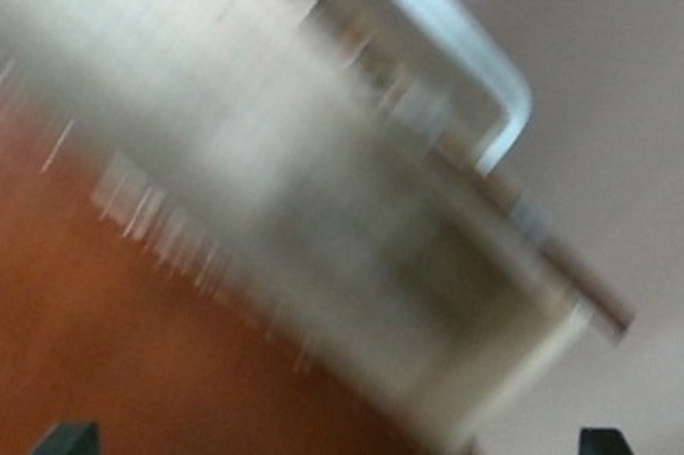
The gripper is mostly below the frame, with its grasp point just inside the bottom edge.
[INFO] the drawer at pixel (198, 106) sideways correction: Left: 7.1 cm.
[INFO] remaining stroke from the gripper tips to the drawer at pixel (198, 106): 18.6 cm.
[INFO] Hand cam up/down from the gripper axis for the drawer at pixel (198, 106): Up.
